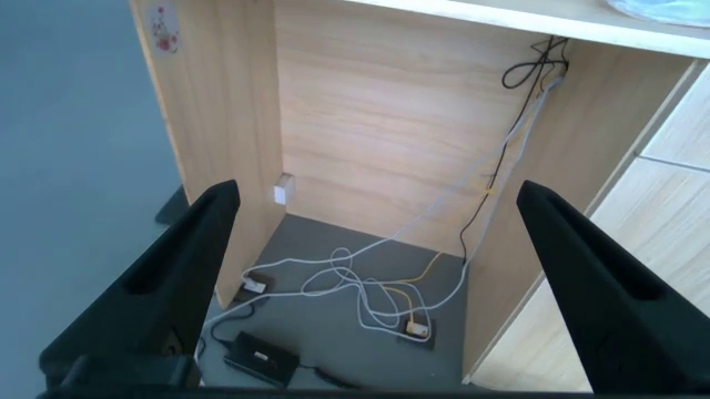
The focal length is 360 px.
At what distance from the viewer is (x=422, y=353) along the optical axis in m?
1.119

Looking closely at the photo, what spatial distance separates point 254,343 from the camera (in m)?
1.093

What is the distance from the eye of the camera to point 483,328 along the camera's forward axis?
1.010 m

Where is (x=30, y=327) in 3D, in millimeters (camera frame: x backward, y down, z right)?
(-1081, 365, -990)

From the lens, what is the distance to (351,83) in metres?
1.053

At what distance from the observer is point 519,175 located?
99.3 cm

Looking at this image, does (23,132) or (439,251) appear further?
(23,132)

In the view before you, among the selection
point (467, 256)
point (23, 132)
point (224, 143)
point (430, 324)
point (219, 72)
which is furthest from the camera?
point (23, 132)

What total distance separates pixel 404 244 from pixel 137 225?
1.017m

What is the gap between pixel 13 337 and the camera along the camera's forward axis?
1059mm

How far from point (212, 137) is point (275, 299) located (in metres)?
0.633

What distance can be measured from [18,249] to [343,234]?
3.784ft

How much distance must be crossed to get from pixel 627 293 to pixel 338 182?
48.29 inches

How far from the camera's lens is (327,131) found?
117.2cm

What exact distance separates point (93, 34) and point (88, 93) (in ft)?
1.832

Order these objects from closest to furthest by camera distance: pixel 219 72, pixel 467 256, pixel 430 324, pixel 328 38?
pixel 219 72 < pixel 328 38 < pixel 430 324 < pixel 467 256

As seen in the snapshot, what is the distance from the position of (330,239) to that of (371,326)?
369mm

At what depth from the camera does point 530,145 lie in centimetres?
96.2

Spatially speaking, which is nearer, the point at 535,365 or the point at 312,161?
the point at 535,365

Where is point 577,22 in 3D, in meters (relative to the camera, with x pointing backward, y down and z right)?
(-0.423, -0.219, 0.262)

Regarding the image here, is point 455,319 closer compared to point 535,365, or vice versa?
point 535,365

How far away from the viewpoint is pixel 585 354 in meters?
0.094

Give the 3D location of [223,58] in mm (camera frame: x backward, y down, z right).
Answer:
(-757, -315, -281)
